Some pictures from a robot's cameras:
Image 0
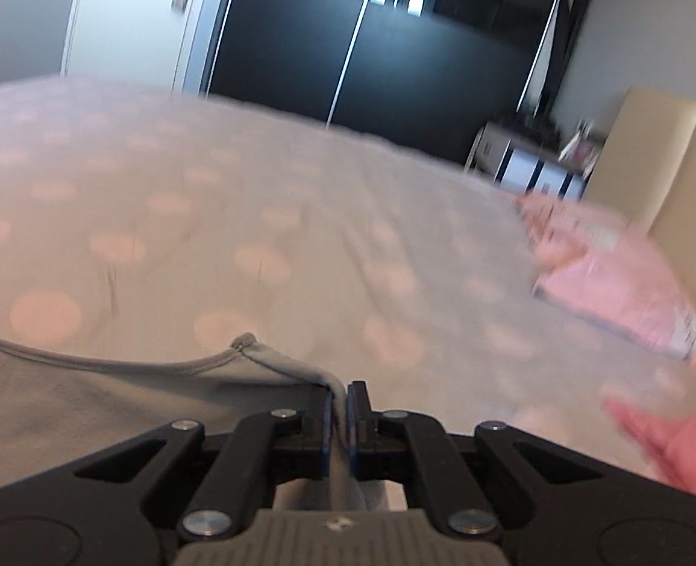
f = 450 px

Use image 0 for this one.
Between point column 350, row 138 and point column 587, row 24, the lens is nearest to point column 350, row 138.
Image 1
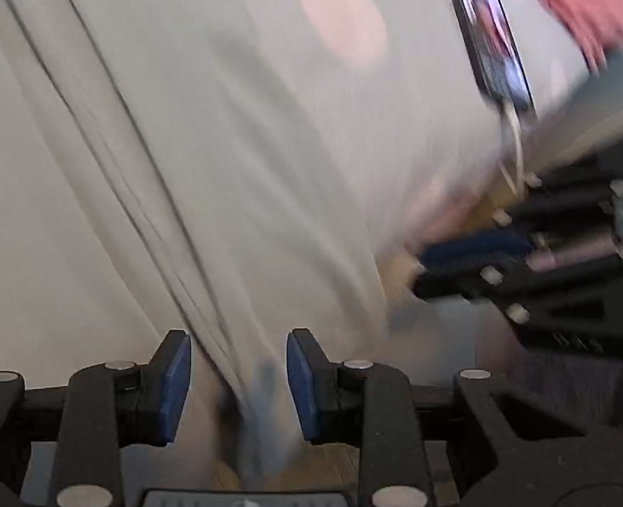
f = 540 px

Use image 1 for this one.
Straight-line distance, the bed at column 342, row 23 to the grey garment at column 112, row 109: 0.17 meters.
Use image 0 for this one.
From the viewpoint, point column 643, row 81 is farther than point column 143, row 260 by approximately 0.84 meters.
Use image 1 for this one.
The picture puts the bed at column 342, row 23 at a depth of 0.30 meters.
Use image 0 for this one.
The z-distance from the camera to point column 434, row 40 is 1.96 meters.
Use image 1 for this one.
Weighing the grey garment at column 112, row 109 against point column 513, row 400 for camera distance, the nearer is point column 513, row 400.
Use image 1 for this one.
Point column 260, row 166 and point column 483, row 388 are 0.16 meters apart.
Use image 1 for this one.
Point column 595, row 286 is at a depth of 0.21 meters.
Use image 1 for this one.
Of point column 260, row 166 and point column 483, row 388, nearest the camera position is point column 483, row 388.
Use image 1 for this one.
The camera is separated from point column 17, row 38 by 0.17 meters.
